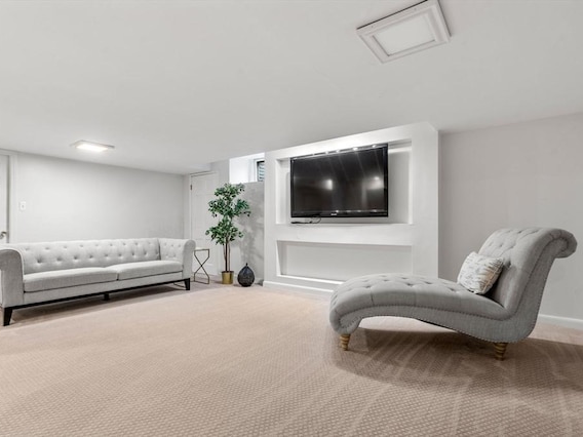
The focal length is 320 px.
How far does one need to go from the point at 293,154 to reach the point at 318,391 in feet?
11.5

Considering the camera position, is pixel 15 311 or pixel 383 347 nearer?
pixel 383 347

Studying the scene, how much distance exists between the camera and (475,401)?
1.74 metres

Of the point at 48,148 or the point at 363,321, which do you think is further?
the point at 48,148

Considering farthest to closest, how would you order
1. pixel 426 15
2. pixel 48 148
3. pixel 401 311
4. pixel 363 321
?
pixel 48 148, pixel 363 321, pixel 401 311, pixel 426 15

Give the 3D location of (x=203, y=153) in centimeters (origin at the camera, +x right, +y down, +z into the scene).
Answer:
(-138, -103, 496)

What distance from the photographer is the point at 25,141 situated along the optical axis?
4.06m

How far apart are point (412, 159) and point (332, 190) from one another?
42.5 inches

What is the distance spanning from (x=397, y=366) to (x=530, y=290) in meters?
1.06

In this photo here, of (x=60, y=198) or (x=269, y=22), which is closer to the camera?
(x=269, y=22)

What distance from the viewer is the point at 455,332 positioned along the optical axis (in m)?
2.86

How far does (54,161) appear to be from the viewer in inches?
198

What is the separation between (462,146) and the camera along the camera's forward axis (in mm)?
3653

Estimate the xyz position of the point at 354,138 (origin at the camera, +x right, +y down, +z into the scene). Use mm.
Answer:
(833, -1051, 4177)

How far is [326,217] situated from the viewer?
14.8 feet

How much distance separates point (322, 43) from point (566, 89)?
2.12m

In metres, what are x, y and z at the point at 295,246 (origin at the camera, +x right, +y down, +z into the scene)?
(0.05, 0.44, 4.90)

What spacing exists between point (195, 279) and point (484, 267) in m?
4.72

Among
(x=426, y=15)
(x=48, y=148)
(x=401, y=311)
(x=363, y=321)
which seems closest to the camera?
(x=426, y=15)

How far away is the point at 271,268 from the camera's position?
16.4 ft

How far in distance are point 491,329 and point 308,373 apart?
132 centimetres

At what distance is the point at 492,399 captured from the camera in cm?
177

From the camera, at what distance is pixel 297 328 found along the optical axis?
2981 mm
